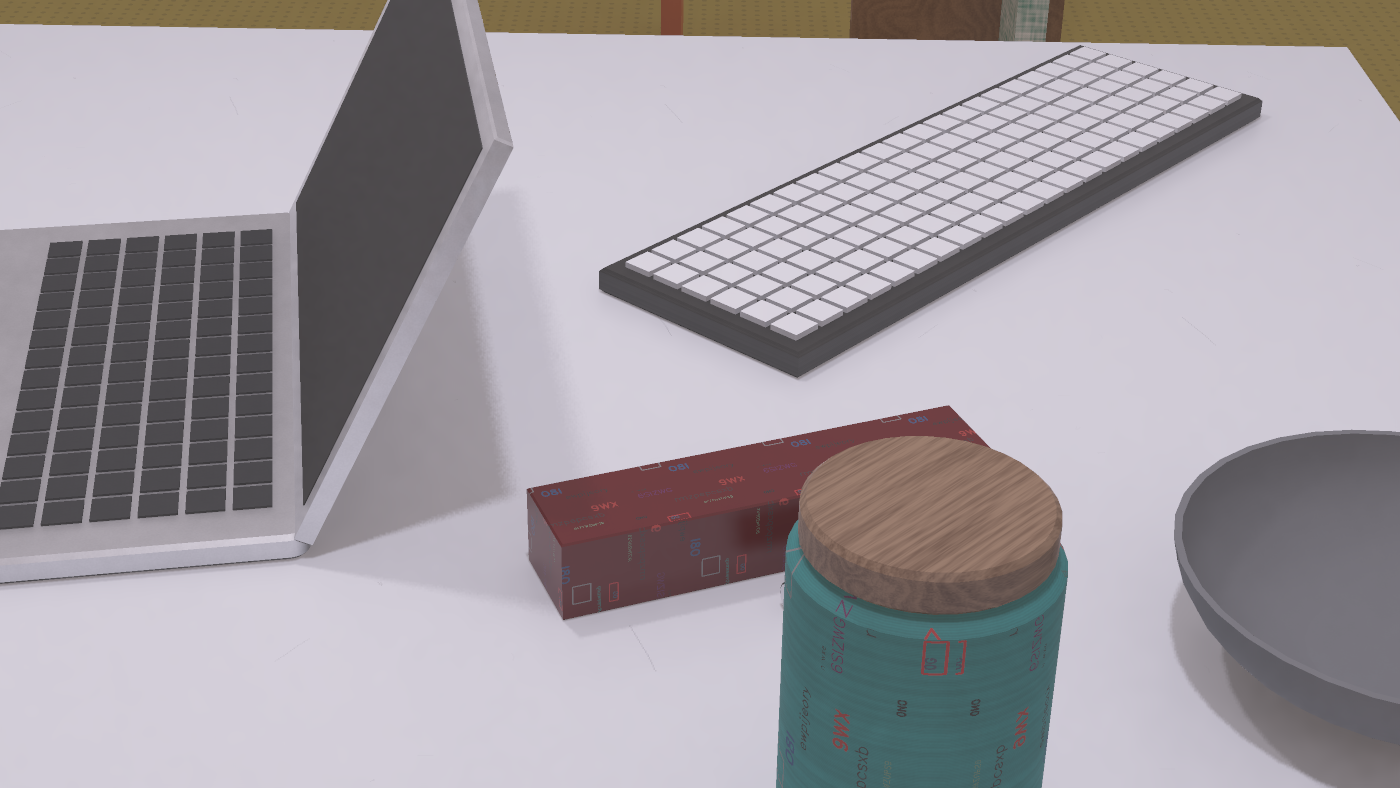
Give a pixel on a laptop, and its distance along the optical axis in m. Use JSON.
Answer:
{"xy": [241, 329], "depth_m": 0.992}

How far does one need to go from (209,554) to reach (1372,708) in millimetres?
446

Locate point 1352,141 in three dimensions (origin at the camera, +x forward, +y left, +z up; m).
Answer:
(1.237, -0.384, 0.149)

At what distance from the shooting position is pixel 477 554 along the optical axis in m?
0.857

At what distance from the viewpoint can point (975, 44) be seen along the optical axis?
4.484 ft

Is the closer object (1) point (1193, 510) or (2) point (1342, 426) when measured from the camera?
(1) point (1193, 510)

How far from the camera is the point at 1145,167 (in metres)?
1.174

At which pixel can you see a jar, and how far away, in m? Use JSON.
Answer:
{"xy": [920, 620], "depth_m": 0.613}

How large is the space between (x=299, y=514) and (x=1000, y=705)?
0.339 meters

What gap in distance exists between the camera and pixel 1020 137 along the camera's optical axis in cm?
119.3

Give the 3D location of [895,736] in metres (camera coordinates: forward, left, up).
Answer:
(0.631, -0.059, -0.103)

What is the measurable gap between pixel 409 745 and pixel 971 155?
55.3 cm

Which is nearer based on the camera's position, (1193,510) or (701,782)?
(701,782)

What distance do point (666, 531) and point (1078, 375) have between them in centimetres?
26.7

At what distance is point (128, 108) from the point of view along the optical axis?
4.117 ft

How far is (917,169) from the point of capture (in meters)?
1.158

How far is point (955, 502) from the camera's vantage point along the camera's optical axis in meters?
0.638

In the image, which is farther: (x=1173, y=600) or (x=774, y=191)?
(x=774, y=191)

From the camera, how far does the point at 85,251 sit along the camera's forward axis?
1.063 metres
